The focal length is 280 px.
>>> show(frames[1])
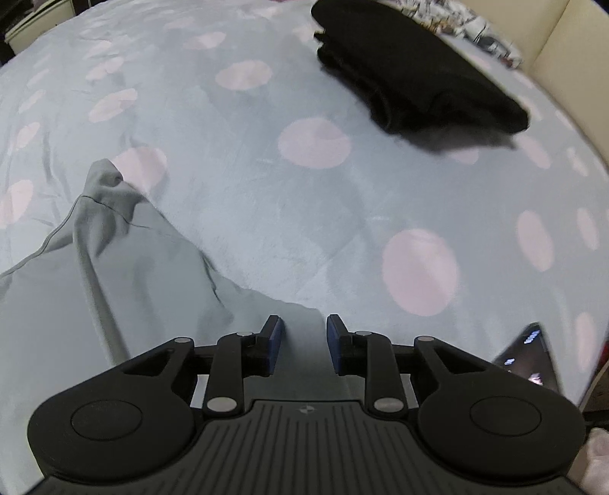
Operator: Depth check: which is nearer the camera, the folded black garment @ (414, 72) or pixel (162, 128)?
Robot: folded black garment @ (414, 72)
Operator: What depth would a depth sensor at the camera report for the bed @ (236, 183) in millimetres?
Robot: 224
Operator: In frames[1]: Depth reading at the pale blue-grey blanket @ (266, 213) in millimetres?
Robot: 215
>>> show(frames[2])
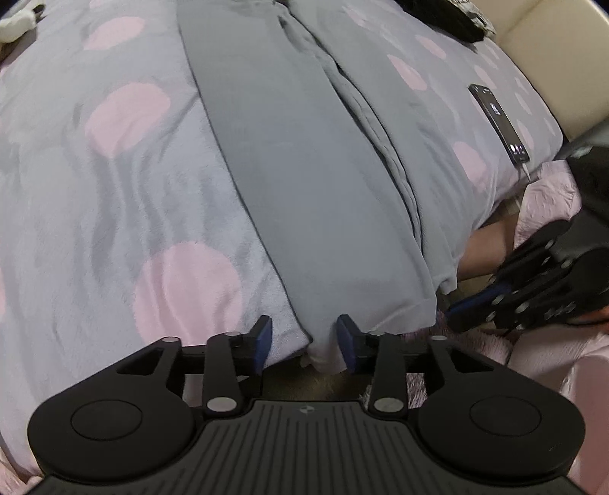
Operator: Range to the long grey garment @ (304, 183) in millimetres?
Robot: 181
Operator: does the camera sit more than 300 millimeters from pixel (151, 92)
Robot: No
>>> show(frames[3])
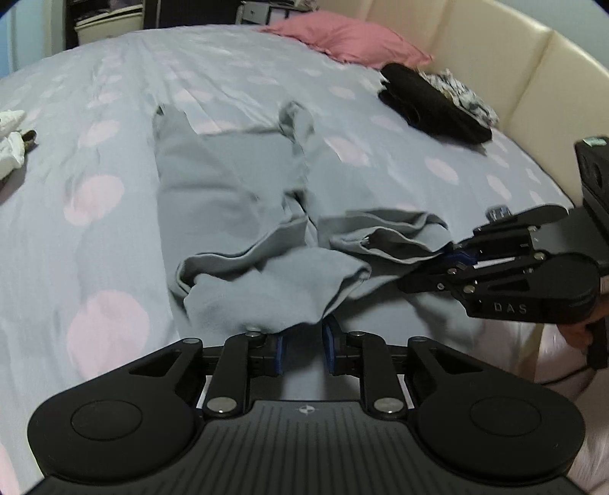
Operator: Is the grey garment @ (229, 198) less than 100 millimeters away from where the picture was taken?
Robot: No
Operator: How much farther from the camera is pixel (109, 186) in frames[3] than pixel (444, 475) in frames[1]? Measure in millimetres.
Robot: 200
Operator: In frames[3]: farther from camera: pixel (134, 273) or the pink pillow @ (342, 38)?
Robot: pink pillow @ (342, 38)
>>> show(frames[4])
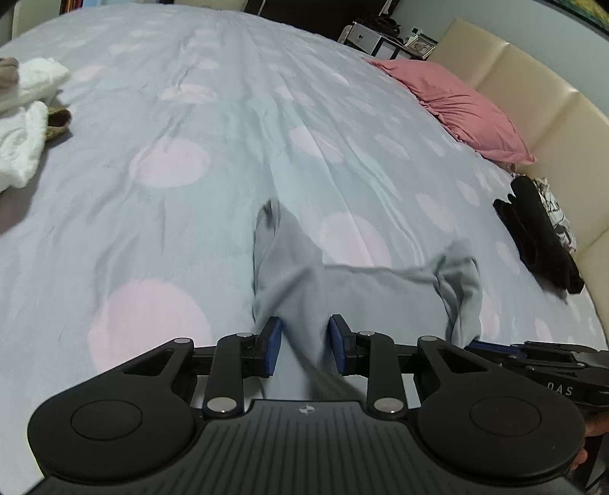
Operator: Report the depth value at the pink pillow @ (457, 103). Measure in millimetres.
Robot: 780
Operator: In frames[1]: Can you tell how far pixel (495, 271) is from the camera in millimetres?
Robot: 218
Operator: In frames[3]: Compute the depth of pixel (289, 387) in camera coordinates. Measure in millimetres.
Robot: 164
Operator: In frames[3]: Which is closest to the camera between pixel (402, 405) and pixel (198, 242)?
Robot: pixel (402, 405)
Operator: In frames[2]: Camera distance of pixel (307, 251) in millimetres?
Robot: 168
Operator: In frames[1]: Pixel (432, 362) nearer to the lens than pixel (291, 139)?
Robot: Yes
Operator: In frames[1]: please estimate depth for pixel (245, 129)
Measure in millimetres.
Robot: 251
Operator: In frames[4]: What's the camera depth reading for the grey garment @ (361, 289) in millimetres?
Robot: 204
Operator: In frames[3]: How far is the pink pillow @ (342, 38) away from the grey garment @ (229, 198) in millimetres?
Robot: 993
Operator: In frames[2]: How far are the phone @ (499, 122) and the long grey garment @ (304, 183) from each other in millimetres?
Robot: 389
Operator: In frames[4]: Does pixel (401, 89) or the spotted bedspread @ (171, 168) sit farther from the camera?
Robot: pixel (401, 89)
